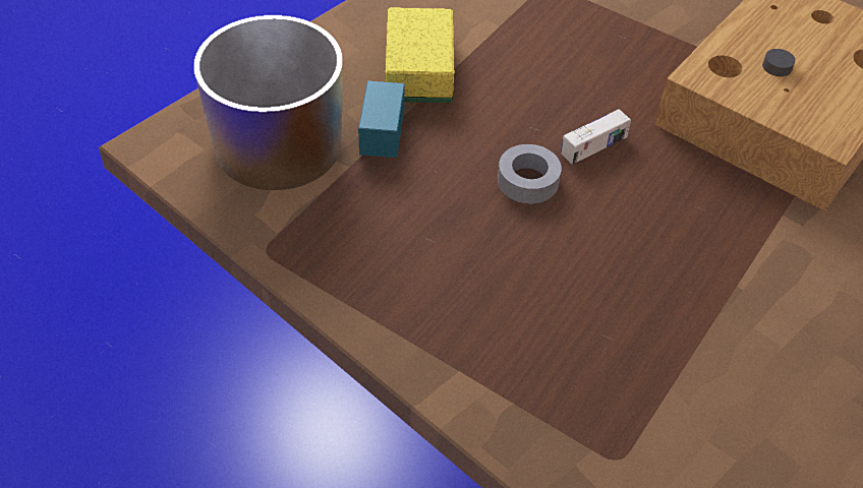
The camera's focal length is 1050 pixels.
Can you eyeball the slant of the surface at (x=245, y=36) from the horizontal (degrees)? around 88°
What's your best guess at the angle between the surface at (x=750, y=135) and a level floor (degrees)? around 90°
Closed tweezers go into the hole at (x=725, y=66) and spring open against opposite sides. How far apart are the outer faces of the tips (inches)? around 1.2 inches
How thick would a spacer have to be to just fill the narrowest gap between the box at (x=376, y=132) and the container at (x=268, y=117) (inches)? around 0.6 inches
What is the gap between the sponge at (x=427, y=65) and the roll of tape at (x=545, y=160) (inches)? around 3.7 inches
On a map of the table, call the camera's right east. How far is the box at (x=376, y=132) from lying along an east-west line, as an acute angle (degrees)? around 85°
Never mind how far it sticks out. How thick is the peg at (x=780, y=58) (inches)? around 1.0 inches
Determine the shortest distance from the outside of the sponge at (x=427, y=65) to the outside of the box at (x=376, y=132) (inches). around 0.4 inches
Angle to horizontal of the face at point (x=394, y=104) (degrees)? around 0°
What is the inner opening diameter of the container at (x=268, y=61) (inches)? around 4.5 inches
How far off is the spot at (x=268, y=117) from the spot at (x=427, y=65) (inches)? around 7.5 inches
